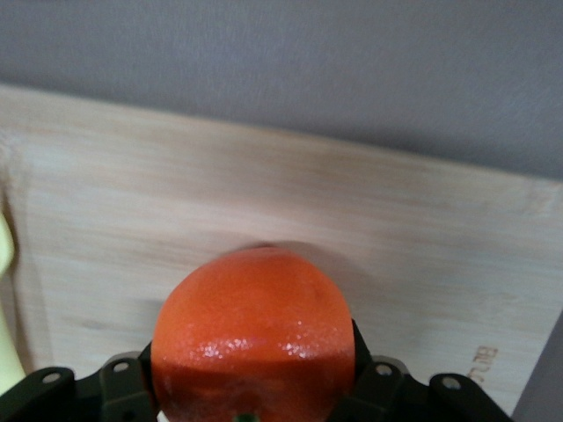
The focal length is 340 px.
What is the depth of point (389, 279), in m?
0.159
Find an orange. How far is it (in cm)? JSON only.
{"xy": [252, 340], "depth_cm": 10.9}
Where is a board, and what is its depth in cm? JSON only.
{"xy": [124, 197], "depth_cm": 15.0}
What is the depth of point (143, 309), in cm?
16.6
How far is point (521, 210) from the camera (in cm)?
14.8
